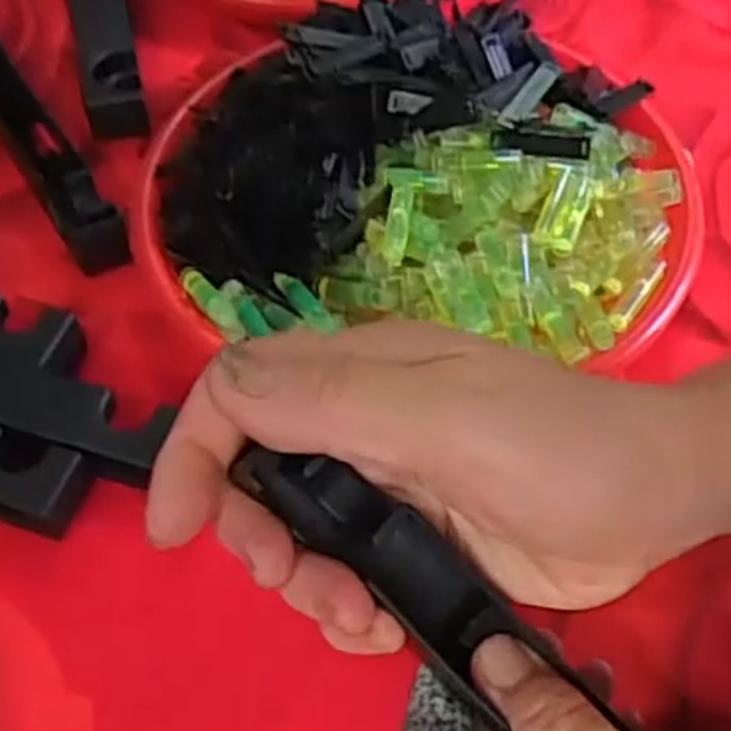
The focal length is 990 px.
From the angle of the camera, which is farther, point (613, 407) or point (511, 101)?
point (511, 101)

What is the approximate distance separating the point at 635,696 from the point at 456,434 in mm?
183

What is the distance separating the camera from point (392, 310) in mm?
430

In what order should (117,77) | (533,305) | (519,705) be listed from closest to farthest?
(519,705) < (533,305) < (117,77)

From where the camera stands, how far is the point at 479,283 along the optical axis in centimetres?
42.8

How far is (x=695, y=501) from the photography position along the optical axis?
9.28 inches

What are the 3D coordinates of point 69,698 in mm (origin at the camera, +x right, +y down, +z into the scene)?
(-109, 122, 360)

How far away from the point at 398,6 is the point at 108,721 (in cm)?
35.6

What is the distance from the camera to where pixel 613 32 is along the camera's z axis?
577 mm

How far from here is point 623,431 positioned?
0.233 meters

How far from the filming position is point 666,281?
436 mm

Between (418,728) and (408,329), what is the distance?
0.110 m

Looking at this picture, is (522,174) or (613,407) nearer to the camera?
(613,407)

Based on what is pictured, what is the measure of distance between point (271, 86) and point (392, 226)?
3.35 inches

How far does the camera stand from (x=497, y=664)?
0.261 metres

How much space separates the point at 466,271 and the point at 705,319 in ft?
0.378

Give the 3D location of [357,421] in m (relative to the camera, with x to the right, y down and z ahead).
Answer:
(-0.002, 0.013, 0.226)

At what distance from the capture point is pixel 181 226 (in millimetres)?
447

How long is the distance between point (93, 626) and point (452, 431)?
21.3 cm

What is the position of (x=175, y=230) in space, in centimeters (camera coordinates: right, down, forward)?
(-8.3, -5.8, 44.8)

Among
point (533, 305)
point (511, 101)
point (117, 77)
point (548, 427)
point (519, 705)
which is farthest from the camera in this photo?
point (117, 77)

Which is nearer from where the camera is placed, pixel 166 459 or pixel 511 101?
pixel 166 459

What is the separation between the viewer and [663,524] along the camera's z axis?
0.235m
